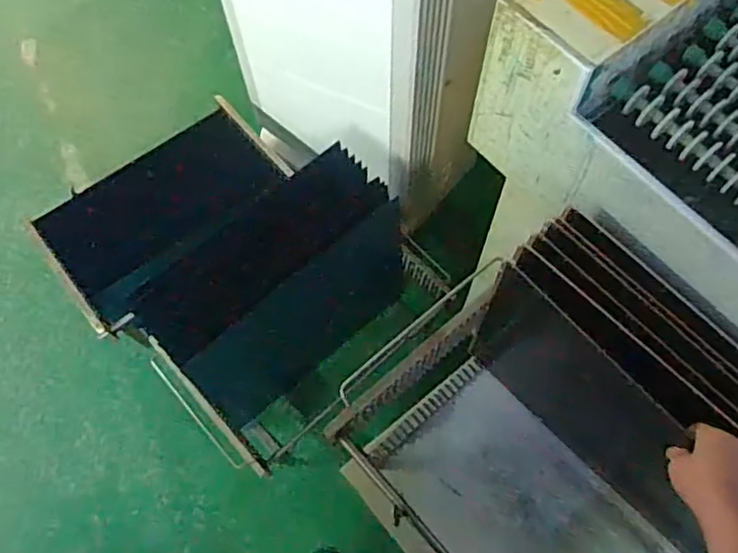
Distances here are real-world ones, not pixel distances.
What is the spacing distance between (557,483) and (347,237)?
737 millimetres

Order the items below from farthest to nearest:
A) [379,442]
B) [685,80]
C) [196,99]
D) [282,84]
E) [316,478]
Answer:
[196,99]
[282,84]
[316,478]
[379,442]
[685,80]

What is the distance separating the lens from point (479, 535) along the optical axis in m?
0.964

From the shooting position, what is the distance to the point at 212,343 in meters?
1.541

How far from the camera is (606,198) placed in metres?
0.740

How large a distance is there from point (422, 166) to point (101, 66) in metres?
1.297

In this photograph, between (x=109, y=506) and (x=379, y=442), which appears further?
(x=109, y=506)

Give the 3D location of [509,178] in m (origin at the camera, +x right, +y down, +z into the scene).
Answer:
(0.209, -0.146, 0.896)

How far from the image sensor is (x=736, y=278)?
25.05 inches

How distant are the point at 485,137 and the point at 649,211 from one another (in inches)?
11.10

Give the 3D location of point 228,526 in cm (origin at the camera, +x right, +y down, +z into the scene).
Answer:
(-33.4, 59.4, 143.4)

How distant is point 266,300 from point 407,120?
56.8 cm

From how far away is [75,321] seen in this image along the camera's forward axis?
1682mm

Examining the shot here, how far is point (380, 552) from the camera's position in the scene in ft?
4.400

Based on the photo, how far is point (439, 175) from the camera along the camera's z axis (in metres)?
1.811

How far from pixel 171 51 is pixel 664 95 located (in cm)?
179.9

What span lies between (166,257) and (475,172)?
35.90 inches

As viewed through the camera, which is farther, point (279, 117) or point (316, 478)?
point (279, 117)

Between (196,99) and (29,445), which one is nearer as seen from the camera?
(29,445)

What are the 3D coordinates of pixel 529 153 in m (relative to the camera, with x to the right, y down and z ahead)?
(0.220, -0.169, 0.824)

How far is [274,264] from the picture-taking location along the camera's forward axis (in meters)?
1.528

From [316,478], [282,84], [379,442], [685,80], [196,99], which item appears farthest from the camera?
[196,99]

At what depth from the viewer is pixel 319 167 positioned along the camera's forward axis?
1.459 m
